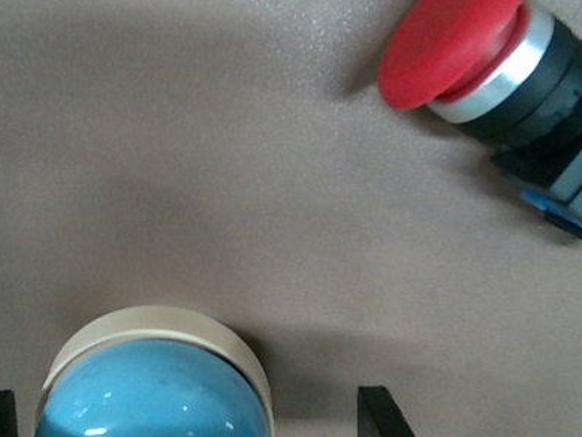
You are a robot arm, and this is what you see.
The spot at pixel (x=238, y=104) is how far from the camera? [mm] Answer in JSON. -> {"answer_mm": 140}
depth from camera for the spot at pixel (x=545, y=386)
[mm] Answer in JSON. -> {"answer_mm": 174}
distance camera the spot at pixel (x=38, y=362)
[mm] Answer in JSON. -> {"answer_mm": 154}
What distance separates the spot at pixel (x=361, y=177) from the camera? [mm] Answer in JSON. -> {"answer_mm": 149}
